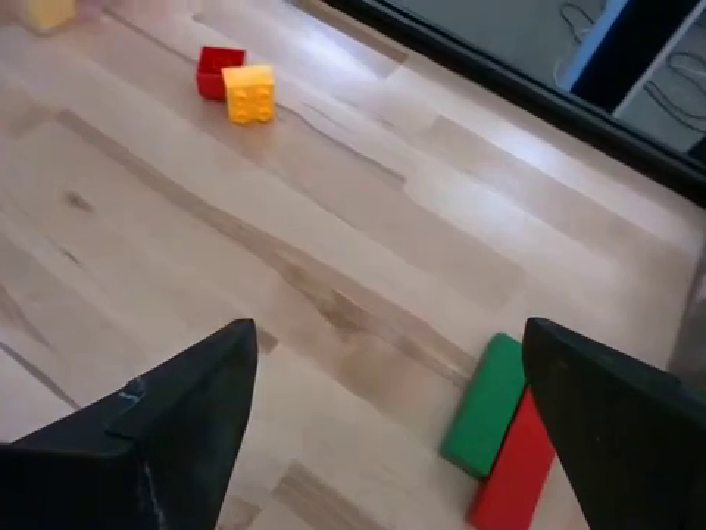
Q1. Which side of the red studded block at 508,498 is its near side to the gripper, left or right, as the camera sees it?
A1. left

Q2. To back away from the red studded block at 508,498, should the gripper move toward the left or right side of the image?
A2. left

